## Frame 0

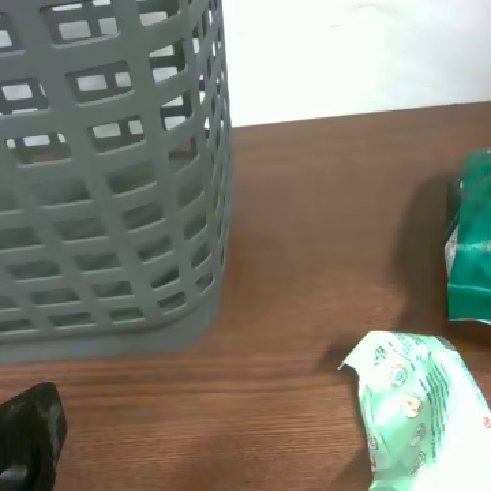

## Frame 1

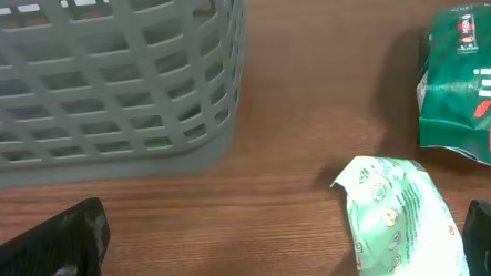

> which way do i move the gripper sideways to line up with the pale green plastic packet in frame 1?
right
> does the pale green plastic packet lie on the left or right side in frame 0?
right
